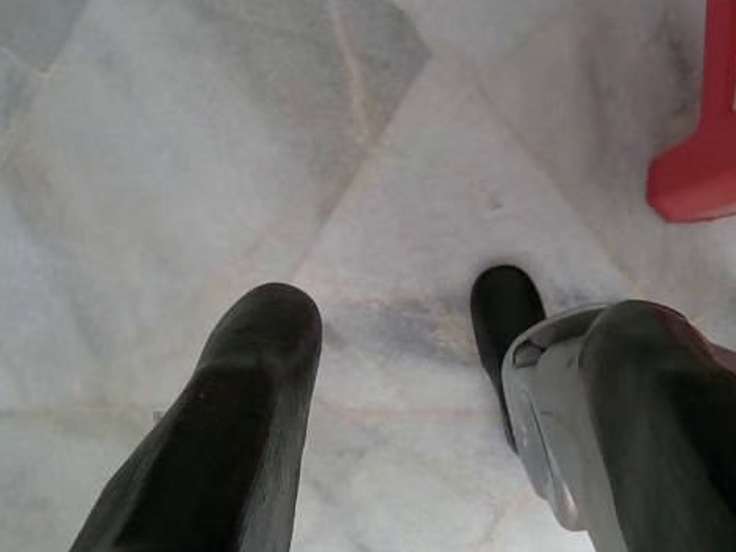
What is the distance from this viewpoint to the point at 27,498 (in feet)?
2.425

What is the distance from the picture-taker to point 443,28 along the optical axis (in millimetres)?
625

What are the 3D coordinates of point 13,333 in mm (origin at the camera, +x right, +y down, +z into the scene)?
(-392, 65, 727)

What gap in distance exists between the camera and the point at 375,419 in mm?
663

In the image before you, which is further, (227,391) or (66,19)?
(66,19)

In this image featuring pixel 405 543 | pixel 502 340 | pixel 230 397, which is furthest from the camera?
pixel 405 543

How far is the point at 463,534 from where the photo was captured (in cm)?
65.6

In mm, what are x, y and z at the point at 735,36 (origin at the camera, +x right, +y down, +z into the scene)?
(273, -178, 463)

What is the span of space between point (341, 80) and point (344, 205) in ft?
0.403

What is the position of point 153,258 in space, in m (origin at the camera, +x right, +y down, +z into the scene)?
(-0.226, -0.018, 0.692)

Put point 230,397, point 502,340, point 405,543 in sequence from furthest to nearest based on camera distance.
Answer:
point 405,543, point 502,340, point 230,397

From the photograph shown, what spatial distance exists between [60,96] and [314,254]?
0.316m

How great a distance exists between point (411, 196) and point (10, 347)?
1.567 feet

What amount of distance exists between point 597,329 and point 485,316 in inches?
20.56

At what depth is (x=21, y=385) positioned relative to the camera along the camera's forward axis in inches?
28.76

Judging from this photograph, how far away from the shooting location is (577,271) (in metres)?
0.622

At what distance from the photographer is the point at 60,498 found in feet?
2.404

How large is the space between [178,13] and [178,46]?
0.032 metres

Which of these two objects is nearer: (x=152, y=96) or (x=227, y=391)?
(x=227, y=391)

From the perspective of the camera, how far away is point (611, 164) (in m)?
0.610

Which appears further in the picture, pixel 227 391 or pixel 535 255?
pixel 535 255

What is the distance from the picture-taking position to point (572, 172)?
2.021ft

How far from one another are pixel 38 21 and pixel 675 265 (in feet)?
2.272
